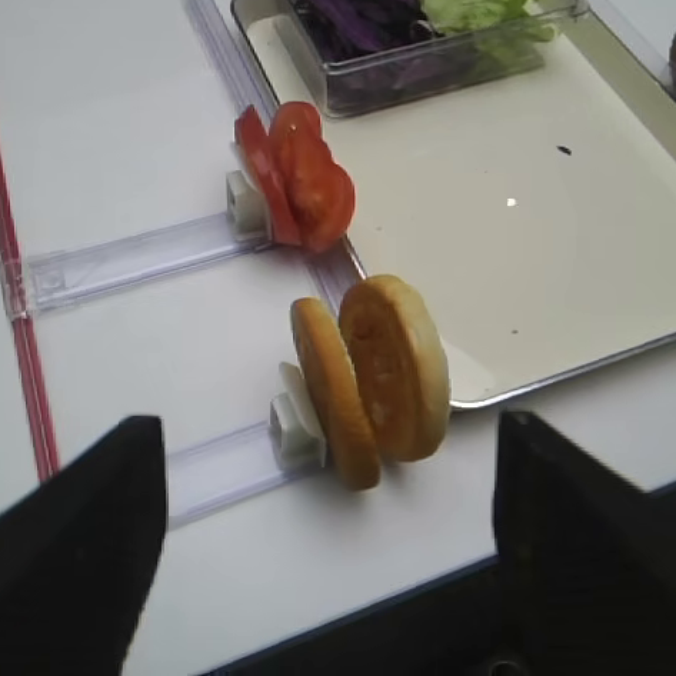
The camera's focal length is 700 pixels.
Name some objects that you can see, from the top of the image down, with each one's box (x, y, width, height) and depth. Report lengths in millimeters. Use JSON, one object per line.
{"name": "red tomato slice", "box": [270, 101, 52, 76], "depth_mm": 410}
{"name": "red tomato slice", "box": [234, 106, 68, 140], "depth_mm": 392}
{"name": "red tomato slice", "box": [284, 127, 72, 126], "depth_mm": 387}
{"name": "white plastic block", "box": [226, 172, 44, 68], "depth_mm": 405}
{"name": "yellow bun slice", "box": [339, 274, 111, 188], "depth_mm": 309}
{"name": "yellow bun slice", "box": [290, 297, 90, 193], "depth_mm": 284}
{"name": "white plastic block", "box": [270, 363, 57, 106], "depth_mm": 326}

